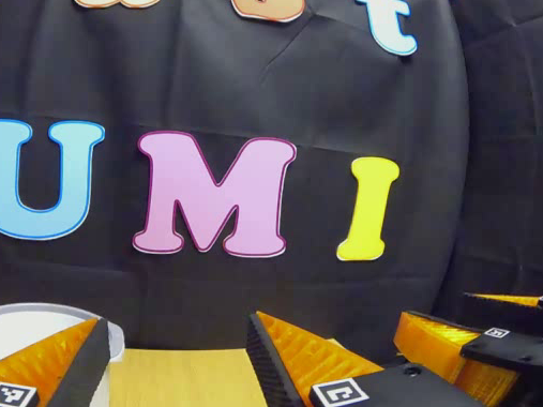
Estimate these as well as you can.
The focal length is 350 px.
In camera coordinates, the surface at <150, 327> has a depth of 62 cm.
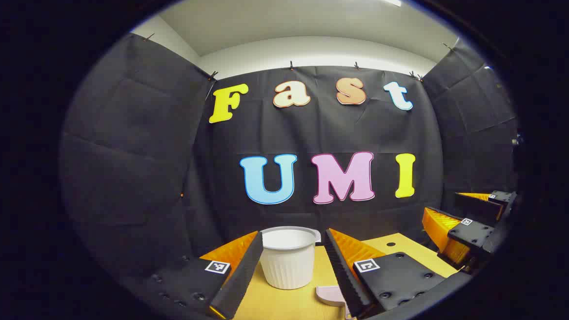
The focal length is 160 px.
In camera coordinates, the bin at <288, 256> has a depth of 38 cm.
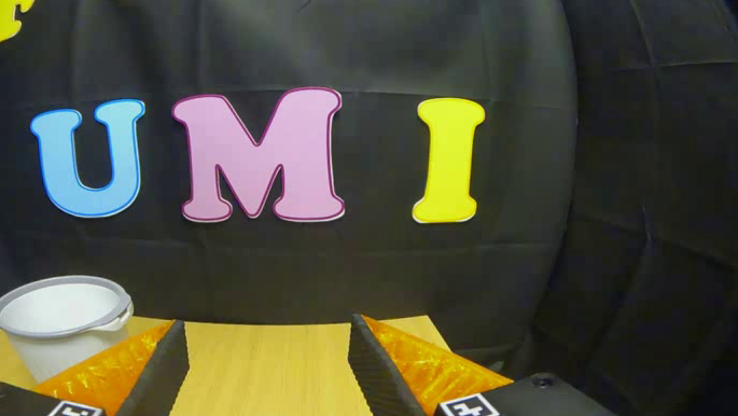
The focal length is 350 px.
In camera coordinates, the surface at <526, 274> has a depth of 58 cm.
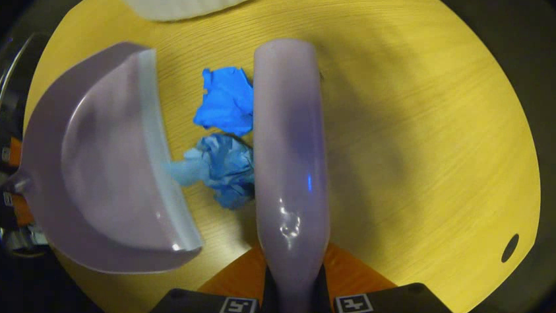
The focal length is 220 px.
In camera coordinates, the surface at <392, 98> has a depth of 14 cm.
